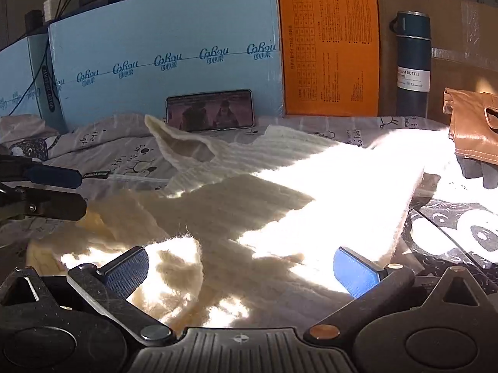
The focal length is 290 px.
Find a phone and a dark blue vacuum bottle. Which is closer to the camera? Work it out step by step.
Phone: at (221, 110), depth ~ 50.8 cm
Dark blue vacuum bottle: at (412, 25), depth ~ 36.7 cm
Depths: 36.7 < 50.8
Answer: dark blue vacuum bottle
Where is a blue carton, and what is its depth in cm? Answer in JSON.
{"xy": [127, 55], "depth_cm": 47.6}
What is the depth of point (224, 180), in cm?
28.5
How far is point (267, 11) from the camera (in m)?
0.45
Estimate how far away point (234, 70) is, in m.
0.50
